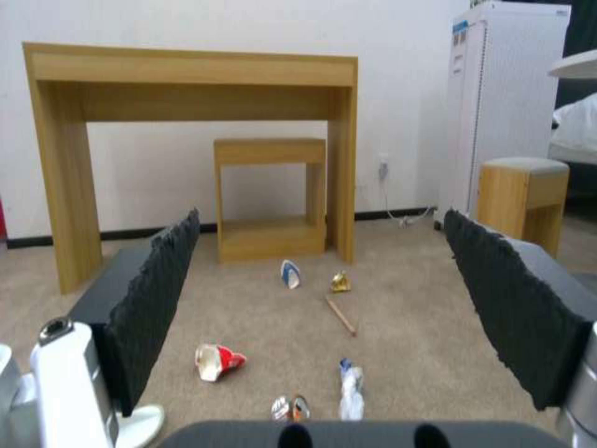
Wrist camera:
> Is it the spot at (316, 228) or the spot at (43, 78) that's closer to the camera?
the spot at (43, 78)
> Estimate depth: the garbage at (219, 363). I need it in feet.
approx. 2.8 feet
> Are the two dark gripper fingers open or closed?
Open
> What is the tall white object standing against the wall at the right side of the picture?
A tall white cabinet or appliance
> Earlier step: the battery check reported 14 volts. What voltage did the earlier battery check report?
The battery check reported 14 volts.
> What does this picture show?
A robot gripper's view of a room with wooden furniture and several bits of litter scattered on a beige carpet.
